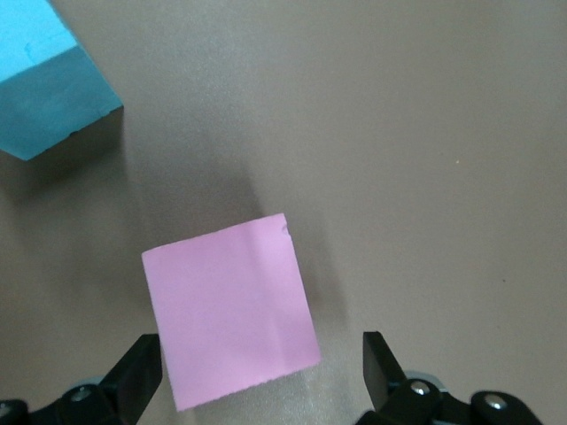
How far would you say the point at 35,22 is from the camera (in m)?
0.14

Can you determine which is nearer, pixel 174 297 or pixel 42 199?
pixel 174 297

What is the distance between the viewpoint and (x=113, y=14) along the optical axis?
20.6 centimetres

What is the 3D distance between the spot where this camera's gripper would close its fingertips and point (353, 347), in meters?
0.06

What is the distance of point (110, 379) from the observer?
11.4 centimetres

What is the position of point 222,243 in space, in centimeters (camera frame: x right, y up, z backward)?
(-2.5, -1.2, -13.8)

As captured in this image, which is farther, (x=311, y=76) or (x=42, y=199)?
(x=311, y=76)

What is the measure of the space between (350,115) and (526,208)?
0.14 m

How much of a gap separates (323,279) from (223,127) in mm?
108

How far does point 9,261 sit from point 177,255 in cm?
11.2

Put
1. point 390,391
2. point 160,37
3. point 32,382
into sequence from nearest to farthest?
point 390,391 → point 32,382 → point 160,37

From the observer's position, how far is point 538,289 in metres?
0.22

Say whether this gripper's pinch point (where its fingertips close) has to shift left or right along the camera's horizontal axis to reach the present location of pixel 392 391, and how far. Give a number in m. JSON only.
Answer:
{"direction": "right", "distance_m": 0.046}

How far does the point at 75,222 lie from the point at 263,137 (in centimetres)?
11.6

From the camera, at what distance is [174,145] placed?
200mm

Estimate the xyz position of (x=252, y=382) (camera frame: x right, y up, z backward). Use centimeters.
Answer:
(-1.3, -6.6, -13.3)

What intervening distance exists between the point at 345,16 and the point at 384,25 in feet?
0.09

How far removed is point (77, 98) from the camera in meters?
0.17

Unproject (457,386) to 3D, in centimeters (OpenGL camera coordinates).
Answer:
(10.4, -10.4, -20.5)

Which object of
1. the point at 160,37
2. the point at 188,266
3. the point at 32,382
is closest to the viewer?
the point at 188,266

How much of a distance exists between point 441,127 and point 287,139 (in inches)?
4.15

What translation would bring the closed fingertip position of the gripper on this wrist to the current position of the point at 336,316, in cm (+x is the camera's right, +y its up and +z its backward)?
(4.0, 0.0, -3.6)

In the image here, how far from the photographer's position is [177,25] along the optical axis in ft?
0.69

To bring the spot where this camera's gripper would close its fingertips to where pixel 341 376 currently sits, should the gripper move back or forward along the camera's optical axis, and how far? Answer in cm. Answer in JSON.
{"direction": "forward", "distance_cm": 3.2}

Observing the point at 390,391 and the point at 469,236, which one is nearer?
the point at 390,391

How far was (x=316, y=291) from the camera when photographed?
0.20 meters

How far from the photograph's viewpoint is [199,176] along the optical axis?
7.87 inches
